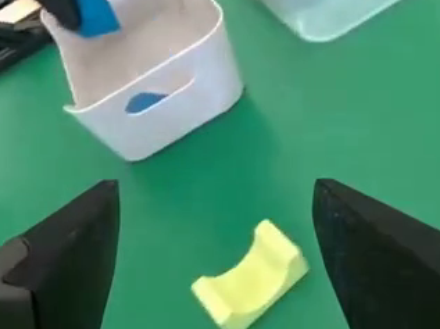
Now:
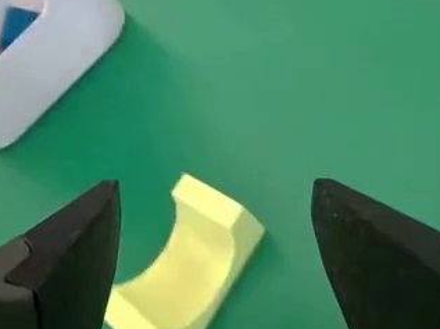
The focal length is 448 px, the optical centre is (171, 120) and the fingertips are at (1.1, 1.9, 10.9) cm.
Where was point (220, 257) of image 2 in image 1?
[276, 276]
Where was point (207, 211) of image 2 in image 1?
[275, 247]
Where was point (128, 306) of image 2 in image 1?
[212, 290]
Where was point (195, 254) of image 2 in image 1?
[260, 270]
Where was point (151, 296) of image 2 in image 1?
[228, 289]
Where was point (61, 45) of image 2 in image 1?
[196, 103]
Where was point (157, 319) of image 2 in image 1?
[229, 304]
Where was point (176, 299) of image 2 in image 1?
[244, 294]
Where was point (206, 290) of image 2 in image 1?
[263, 294]
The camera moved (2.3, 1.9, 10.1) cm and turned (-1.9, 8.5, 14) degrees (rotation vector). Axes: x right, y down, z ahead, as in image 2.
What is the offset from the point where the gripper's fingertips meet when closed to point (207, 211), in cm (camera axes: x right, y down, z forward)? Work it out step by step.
In image 1: (275, 247)
Lens distortion: small
With the camera's turn undone = (275, 247) rotated by (1.9, -8.5, -14) degrees = (232, 208)
Disparity in x = 232 − 207 = 25 px
Pixels from centre = 232 − 171 = 61 px
Depth = (focal length × move right − pixels from centre × move ahead) / disparity = (448 × 2.3 − 61 × 10.1) / 25 = (1030.4 − 616.1) / 25 = 414.3 / 25 = 16.6 cm
Right of the camera = (x − centre x) × depth / focal length = (207 − 171) × 16.6 / 448 = 1.3 cm
Down from the camera = (y − centre y) × depth / focal length = (211 − 120) × 16.6 / 448 = 3.4 cm
Offset = (right, down, depth) − fingertips = (1.3, 3.4, 16.6) − (1.1, 1.9, 10.9) = (0.2, 1.5, 5.7) cm
Would closing now pinch that exact spot? no
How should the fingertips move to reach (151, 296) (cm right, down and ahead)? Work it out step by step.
In image 1: (228, 289)
Lens distortion: small
With the camera's turn undone = (228, 289) rotated by (1.9, -8.5, -14) degrees = (198, 260)
Disparity in x = 198 − 151 = 47 px
Pixels from centre = 198 − 171 = 27 px
Depth = (focal length × move right − pixels from centre × move ahead) / disparity = (448 × 2.3 − 27 × 10.1) / 47 = (1030.4 − 272.7) / 47 = 757.7 / 47 = 16.1 cm
Right of the camera = (x − centre x) × depth / focal length = (151 − 171) × 16.1 / 448 = -0.7 cm
Down from the camera = (y − centre y) × depth / focal length = (296 − 120) × 16.1 / 448 = 6.3 cm
Offset = (right, down, depth) − fingertips = (-0.7, 6.3, 16.1) − (1.1, 1.9, 10.9) = (-1.8, 4.4, 5.2) cm
Would closing now pinch that exact spot? no
